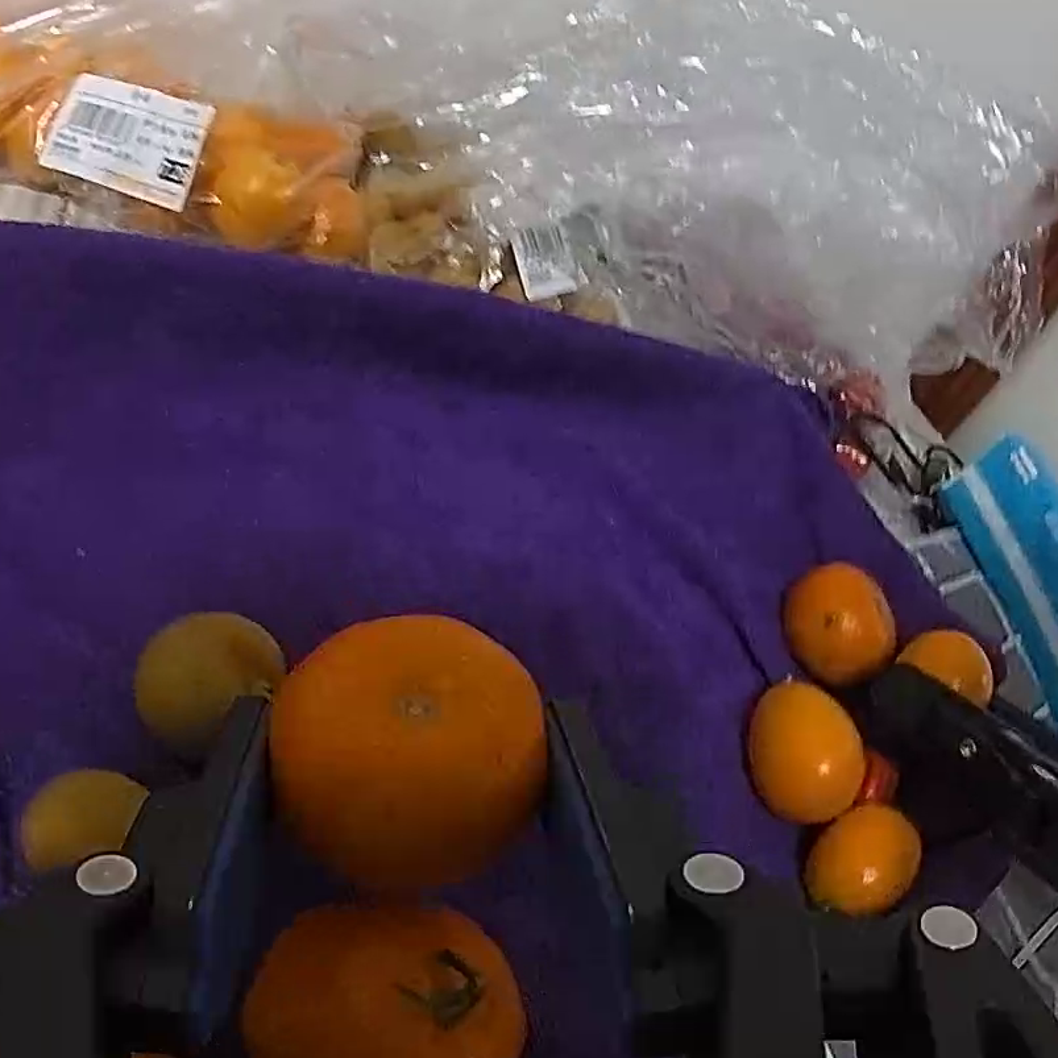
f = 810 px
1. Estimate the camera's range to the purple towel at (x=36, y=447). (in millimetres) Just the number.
170
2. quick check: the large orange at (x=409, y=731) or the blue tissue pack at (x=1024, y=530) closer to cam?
large orange
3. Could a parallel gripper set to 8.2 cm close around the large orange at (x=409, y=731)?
yes
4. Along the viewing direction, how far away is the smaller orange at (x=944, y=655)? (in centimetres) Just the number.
20
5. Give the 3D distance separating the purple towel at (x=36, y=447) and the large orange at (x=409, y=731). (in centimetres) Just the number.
12
